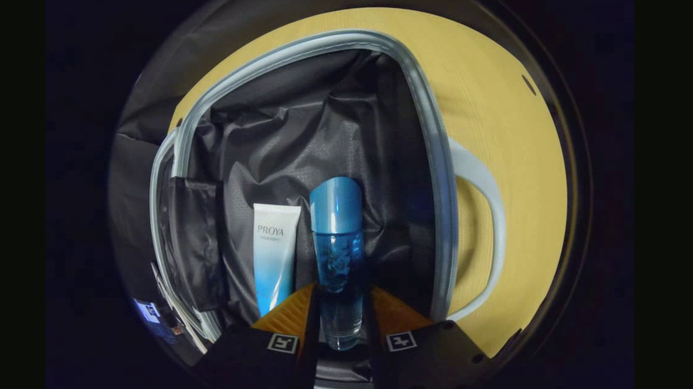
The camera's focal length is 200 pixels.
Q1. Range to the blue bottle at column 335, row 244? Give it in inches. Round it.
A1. 5 inches

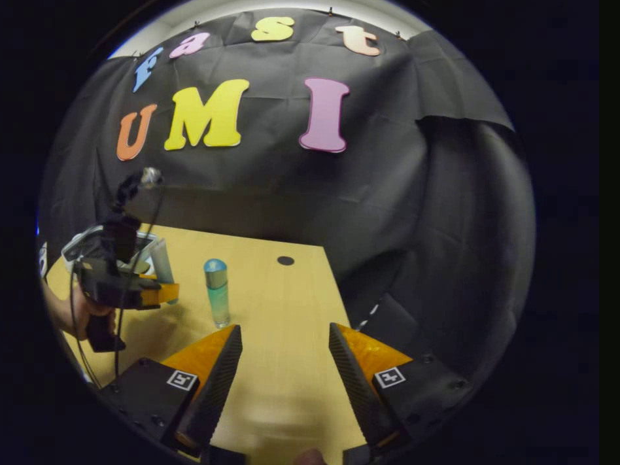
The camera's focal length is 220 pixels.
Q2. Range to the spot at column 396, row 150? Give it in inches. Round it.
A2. 29 inches

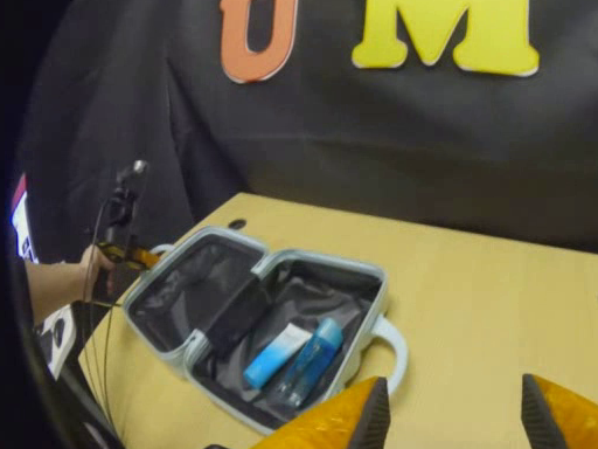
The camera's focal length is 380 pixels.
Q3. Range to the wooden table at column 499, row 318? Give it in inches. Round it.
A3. 20 inches

